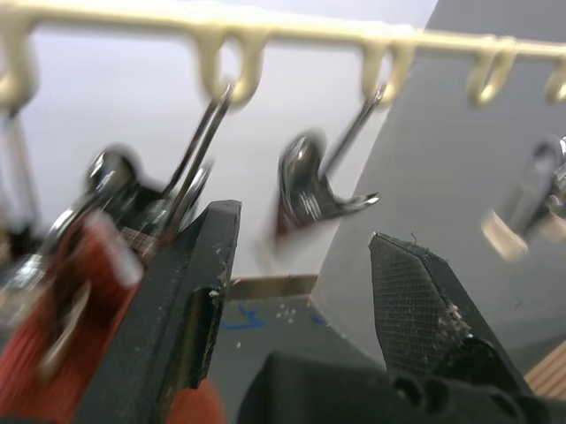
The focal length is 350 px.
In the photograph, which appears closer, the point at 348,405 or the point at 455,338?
the point at 348,405

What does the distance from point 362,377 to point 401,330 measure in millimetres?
39

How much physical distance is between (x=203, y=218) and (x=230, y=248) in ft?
0.042

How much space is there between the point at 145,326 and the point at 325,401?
0.032 meters

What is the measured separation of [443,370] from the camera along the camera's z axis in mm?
66

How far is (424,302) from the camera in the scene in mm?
75

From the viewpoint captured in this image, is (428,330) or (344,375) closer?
(344,375)

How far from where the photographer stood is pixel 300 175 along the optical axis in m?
0.162

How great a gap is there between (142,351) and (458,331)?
0.056 metres

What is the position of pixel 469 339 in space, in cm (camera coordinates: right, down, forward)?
(3.5, 2.4, 6.3)

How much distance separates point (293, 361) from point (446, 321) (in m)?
0.037

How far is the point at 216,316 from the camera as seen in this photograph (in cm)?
6.9

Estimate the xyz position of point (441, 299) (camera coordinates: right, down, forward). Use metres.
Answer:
(0.033, 0.018, 0.071)

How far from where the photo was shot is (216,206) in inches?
3.59

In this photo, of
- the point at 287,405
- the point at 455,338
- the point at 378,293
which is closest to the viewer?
the point at 287,405

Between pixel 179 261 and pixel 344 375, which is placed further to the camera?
pixel 179 261

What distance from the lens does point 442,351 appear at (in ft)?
0.219

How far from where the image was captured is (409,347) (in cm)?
7.6

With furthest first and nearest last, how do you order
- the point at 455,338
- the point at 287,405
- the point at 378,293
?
the point at 378,293 > the point at 455,338 > the point at 287,405

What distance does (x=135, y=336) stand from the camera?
5.6cm

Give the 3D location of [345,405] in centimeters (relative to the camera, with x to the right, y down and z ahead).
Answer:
(0.8, 2.4, 4.2)

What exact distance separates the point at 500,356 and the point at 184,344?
0.184ft

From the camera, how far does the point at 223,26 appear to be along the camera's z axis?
0.128m
